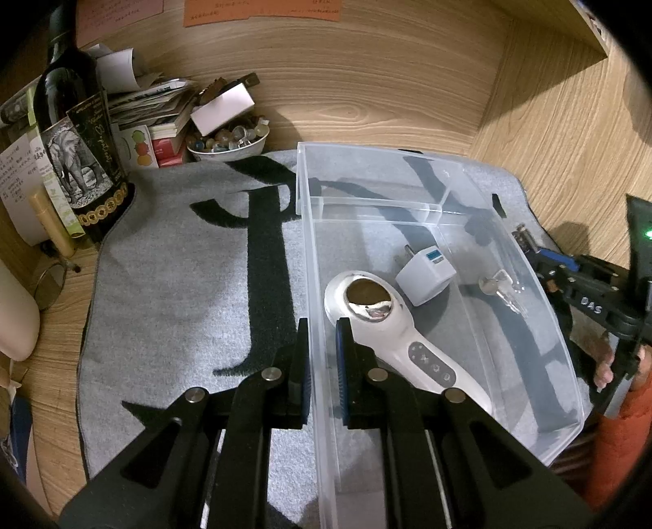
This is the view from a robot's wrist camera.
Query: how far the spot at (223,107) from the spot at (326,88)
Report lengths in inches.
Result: 6.3in.
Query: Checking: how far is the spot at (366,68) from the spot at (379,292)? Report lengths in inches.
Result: 13.3in.
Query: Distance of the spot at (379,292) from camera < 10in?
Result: Yes.
